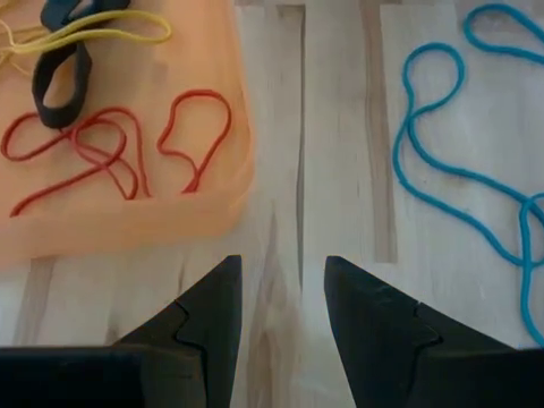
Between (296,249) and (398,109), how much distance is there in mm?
94

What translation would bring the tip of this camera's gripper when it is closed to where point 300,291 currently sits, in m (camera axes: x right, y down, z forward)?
(0.009, 0.020, 0.057)

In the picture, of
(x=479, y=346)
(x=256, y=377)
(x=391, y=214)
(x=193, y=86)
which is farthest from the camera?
(x=193, y=86)

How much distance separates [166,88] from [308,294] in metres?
0.135

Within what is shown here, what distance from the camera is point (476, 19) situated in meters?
0.217

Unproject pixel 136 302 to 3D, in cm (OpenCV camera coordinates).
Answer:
(-6.3, 4.5, 16.5)

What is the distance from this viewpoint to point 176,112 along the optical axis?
197 mm

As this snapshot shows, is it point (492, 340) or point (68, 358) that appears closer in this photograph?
point (68, 358)

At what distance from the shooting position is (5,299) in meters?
0.166

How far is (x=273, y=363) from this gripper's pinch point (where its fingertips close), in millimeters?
68

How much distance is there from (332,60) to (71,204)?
0.524ft

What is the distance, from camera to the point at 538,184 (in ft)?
0.601

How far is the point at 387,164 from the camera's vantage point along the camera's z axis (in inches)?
7.37

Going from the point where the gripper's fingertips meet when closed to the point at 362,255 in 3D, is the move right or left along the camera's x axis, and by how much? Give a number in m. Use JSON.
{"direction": "right", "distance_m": 0.038}

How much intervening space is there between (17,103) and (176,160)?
10.2cm

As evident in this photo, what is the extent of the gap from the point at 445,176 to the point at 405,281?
0.188 ft

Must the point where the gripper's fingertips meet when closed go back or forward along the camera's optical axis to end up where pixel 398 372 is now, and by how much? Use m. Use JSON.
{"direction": "back", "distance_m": 0.044}

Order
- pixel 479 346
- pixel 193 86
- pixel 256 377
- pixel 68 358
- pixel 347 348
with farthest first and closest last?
pixel 193 86, pixel 256 377, pixel 347 348, pixel 479 346, pixel 68 358

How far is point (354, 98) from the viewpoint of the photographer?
20.0cm

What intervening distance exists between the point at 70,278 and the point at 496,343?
0.171m

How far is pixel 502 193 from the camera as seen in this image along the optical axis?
7.16 inches

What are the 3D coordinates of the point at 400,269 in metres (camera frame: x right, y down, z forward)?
(0.058, 0.030, 0.170)

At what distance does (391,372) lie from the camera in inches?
2.67

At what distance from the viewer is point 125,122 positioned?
7.67 inches

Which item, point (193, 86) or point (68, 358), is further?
point (193, 86)

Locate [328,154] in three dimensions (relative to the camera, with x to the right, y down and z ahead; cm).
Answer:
(2.8, -2.5, 18.9)

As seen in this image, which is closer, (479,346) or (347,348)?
(479,346)
